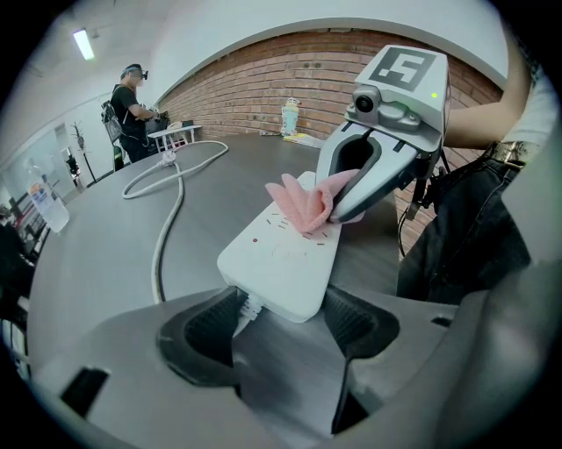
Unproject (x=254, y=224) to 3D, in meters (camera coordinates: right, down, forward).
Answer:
(-0.027, 0.001, 0.127)

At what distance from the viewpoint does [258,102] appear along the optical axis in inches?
30.87

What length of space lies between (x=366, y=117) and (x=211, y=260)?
21.9 centimetres

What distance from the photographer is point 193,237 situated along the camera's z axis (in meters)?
0.142

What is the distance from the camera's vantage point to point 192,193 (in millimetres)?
206

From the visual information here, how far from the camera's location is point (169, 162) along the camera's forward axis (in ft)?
0.936

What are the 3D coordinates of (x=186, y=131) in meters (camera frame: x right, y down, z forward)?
(-1.261, -1.205, 1.327)

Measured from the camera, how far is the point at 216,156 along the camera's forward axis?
13.60 inches

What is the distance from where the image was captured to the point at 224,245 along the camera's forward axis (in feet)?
0.455

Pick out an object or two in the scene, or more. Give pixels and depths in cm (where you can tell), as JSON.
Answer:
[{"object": "white power strip", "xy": [282, 260], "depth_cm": 10.2}, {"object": "dark grey counter", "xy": [106, 254]}, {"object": "standing person", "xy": [131, 109]}, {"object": "pink cloth", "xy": [303, 204], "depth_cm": 12.9}, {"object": "marker cube", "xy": [405, 70]}]

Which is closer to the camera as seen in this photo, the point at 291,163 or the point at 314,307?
the point at 314,307

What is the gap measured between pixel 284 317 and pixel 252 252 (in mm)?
58

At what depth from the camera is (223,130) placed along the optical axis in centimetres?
114.9

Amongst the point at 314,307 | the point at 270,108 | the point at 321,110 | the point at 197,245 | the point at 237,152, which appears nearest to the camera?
the point at 314,307

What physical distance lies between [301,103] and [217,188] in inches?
32.36

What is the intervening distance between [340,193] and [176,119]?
3137 mm

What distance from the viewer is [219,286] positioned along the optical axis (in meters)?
0.107

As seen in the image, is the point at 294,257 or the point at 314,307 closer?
the point at 314,307
